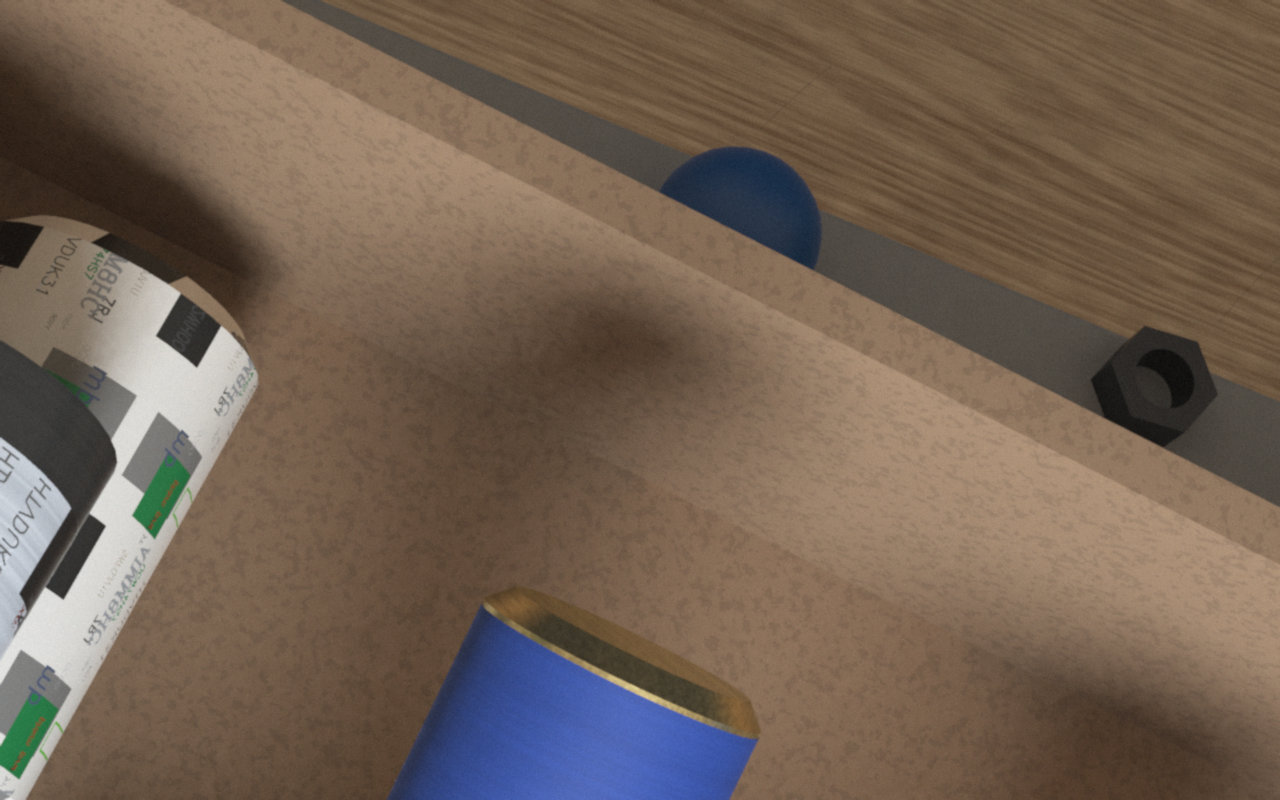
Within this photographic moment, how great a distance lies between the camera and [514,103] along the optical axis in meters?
0.561

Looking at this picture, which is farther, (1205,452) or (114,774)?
(1205,452)

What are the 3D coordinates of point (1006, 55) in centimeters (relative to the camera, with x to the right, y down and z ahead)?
(25.4, -23.9, 151.7)

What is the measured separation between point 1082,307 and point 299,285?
1.022 meters

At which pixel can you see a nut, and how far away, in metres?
[1175, 371], 0.568 metres

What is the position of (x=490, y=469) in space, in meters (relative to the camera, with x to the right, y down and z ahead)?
(-0.036, 0.017, 0.525)

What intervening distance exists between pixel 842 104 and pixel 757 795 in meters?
1.013

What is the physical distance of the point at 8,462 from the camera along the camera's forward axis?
378 millimetres

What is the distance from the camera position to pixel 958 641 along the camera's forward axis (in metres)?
0.536

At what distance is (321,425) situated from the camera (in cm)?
52.0

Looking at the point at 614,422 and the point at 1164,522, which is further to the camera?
the point at 614,422

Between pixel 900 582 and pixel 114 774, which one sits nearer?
pixel 114 774

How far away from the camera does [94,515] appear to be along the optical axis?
0.441 metres

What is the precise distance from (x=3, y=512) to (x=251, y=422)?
0.141 m

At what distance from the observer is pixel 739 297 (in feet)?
1.398

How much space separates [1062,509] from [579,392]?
116 millimetres

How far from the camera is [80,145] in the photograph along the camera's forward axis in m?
0.498

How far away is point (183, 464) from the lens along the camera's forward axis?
1.508 feet
